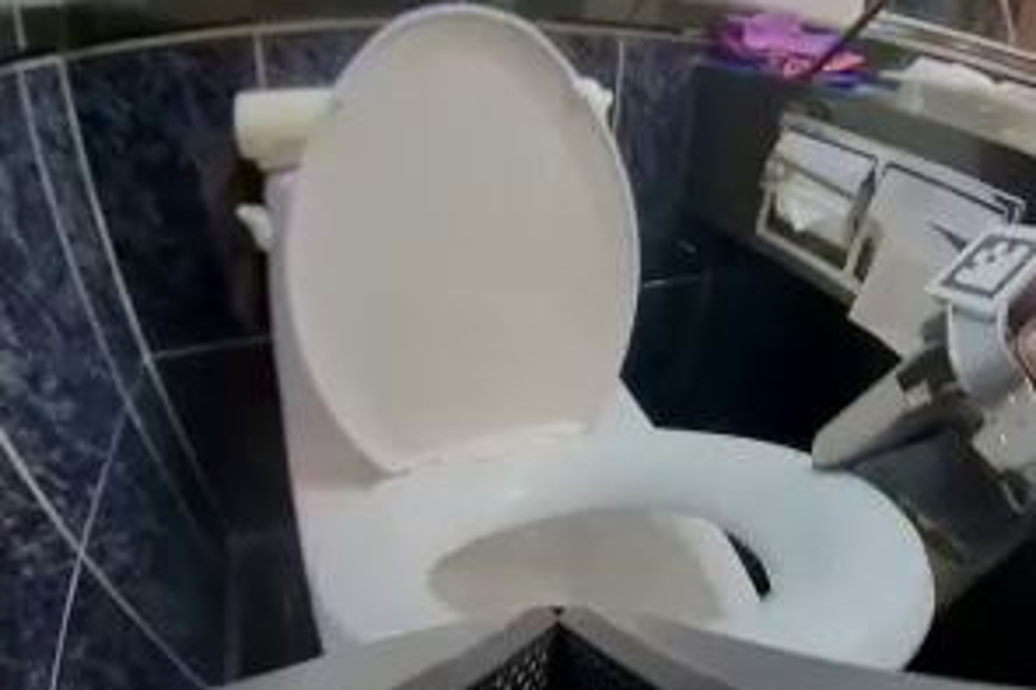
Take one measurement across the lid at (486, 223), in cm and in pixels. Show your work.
Physical span ≈ 34.0 cm
Endpoints: (284, 266), (627, 194)
Apparent span = sqrt((627 - 284)^2 + (266 - 194)^2) = 350 px
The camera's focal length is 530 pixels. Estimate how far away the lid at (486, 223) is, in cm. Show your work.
Distance = focal length * physical span / apparent span = 530 * 34.0 / 350 = 51.5 cm
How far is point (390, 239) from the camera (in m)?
0.470
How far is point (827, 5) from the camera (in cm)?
73.8
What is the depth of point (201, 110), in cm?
51.9
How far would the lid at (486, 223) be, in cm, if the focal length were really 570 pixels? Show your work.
Distance = focal length * physical span / apparent span = 570 * 34.0 / 350 = 55.4 cm
